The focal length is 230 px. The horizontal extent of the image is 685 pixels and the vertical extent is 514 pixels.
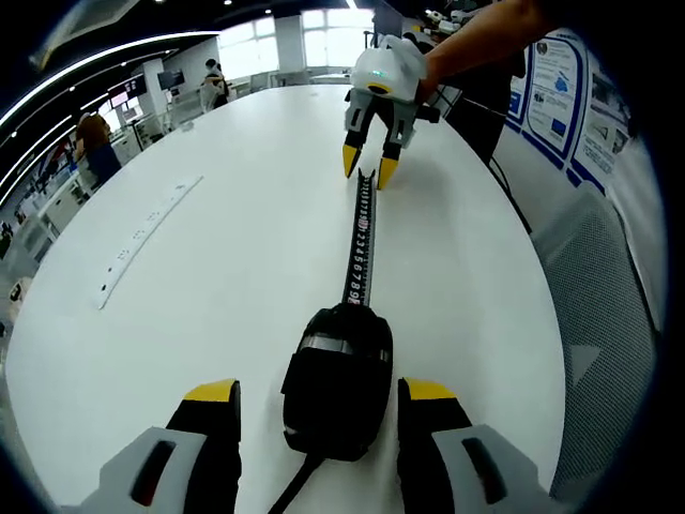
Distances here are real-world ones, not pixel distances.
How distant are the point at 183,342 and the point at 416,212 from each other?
0.992 ft

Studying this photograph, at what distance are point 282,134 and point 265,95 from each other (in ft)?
3.144

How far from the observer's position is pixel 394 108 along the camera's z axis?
0.745ft

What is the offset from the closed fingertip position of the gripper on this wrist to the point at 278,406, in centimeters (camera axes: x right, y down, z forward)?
(-4.0, 4.1, 2.7)

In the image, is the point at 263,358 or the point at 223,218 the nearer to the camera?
the point at 263,358

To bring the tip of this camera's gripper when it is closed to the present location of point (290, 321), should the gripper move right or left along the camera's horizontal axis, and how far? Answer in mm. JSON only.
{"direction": "left", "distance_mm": 36}

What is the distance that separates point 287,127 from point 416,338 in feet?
1.902

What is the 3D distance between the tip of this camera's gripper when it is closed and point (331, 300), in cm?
8.8

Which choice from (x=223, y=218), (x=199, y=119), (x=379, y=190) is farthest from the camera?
(x=199, y=119)

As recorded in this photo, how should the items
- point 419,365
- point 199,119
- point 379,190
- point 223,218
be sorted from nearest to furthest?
point 419,365 < point 223,218 < point 379,190 < point 199,119

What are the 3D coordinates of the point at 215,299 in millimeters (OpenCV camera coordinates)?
(-109, 27, 198)

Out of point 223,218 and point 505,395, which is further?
point 223,218

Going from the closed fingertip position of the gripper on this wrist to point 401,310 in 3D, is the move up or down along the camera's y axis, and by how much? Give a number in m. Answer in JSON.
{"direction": "up", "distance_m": 0.024}

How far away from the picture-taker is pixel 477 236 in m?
0.249

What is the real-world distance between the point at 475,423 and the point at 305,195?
0.321m

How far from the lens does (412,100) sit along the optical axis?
0.193 meters

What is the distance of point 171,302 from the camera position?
195mm

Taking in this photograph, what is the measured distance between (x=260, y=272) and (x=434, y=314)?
169mm

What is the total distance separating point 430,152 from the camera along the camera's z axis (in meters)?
0.410

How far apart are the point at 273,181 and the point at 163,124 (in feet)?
12.772

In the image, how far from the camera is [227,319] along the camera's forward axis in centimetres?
18.6

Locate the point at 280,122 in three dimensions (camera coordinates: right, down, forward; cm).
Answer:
(-14.1, -43.5, 55.3)

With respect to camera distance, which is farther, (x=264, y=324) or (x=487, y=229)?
(x=487, y=229)

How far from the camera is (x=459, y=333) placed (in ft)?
0.567

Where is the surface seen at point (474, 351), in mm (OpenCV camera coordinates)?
(128, 71, 161)

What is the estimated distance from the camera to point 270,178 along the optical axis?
0.332m

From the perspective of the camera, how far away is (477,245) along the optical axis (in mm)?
238
